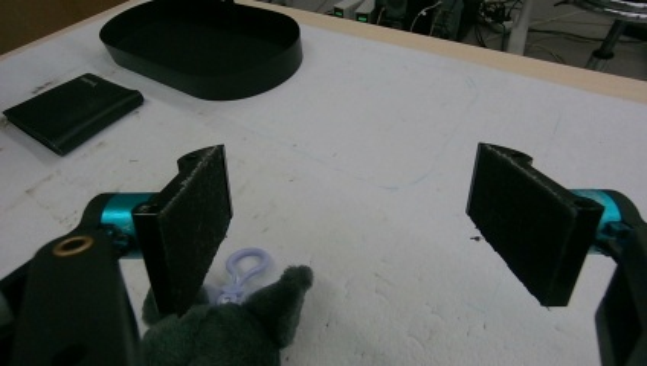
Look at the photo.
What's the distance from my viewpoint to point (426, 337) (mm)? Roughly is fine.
The depth is 178 mm.
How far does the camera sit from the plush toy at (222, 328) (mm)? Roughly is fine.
That's 145 mm.
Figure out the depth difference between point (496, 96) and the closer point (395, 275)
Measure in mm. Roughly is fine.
107 mm.
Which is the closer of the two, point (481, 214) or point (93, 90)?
It's point (481, 214).
